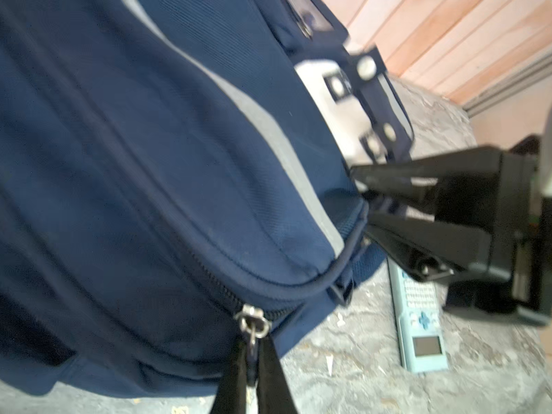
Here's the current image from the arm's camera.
Judging by eye, the spot at (x=268, y=366) is 72 mm from the camera.
The estimated depth of the spot at (x=492, y=340) from the camera is 447 mm.
From the viewpoint of this photo, the spot at (x=168, y=77) is 84 mm away.
The spot at (x=499, y=50) appears at a camera distance of 572 mm.
